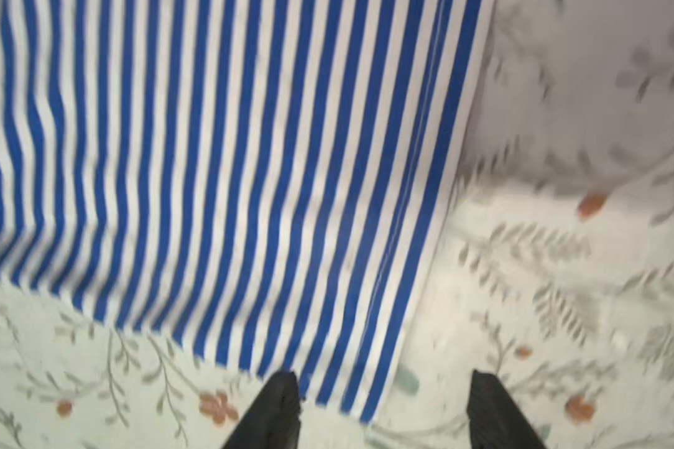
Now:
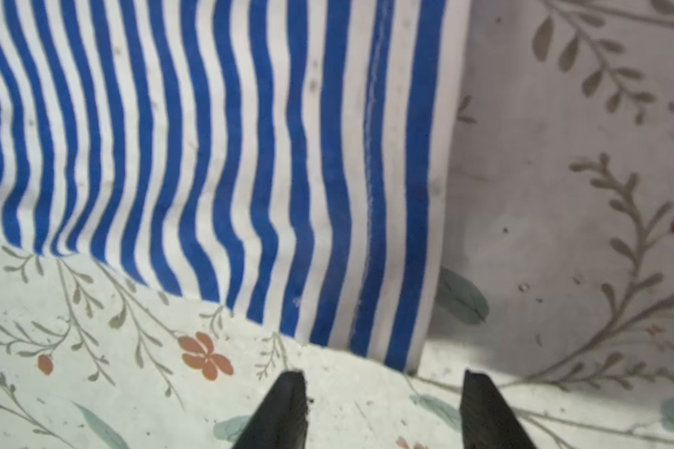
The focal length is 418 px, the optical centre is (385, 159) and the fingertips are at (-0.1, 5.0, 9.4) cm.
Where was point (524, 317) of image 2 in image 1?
[438, 393]
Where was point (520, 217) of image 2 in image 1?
[442, 338]
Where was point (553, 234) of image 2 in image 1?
[458, 348]
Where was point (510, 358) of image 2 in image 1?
[427, 417]
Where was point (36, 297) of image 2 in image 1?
[78, 355]
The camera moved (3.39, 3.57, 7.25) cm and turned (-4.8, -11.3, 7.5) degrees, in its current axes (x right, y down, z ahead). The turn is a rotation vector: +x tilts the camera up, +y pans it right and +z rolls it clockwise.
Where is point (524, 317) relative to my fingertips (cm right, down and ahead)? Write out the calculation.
In image 1: (438, 393)
Lens distortion: small, but non-square pixels can throw off triangulation
Estimated depth ≈ 9.7 cm
Right of the camera ≈ 3.3 cm
Down from the camera ≈ 3.5 cm
From the fingertips = (right, down, depth) − fingertips = (3.3, 3.5, 9.7) − (-0.1, 5.0, 9.4) = (3.4, -1.5, 0.3) cm
Would closing now pinch that exact spot? maybe
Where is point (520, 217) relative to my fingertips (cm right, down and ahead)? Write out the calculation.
In image 1: (442, 338)
Lens distortion: small, but non-square pixels can throw off triangulation
Estimated depth ≈ 9.0 cm
Right of the camera = (x − centre x) × depth ÷ focal length = (520 − 385) × 9.0 ÷ 418 = 2.9 cm
Down from the camera = (y − centre y) × depth ÷ focal length = (217 − 159) × 9.0 ÷ 418 = 1.2 cm
From the fingertips = (right, down, depth) − fingertips = (2.9, 1.2, 9.0) − (-0.1, 5.0, 9.4) = (3.0, -3.8, -0.4) cm
Would closing now pinch that exact spot? no
